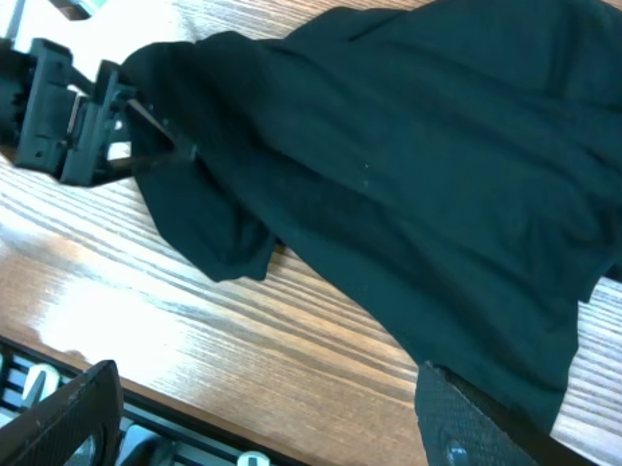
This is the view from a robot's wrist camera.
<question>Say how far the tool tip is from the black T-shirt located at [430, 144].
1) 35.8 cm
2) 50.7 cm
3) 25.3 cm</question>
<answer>3</answer>
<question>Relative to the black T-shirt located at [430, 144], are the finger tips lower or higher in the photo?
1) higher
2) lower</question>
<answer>2</answer>
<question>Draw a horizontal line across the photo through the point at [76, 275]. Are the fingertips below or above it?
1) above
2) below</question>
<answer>2</answer>
